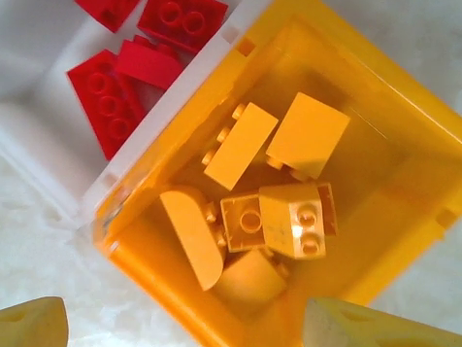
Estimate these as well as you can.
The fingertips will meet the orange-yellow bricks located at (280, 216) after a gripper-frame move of 5.1 centimeters to the right, 3.6 centimeters down and 10.2 centimeters forward.
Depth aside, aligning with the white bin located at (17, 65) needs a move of 10.5 centimeters to the left and 2.8 centimeters up.
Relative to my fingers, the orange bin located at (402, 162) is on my right.
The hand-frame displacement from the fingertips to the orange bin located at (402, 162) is 13.1 centimeters to the right, 2.2 centimeters down and 13.7 centimeters forward.
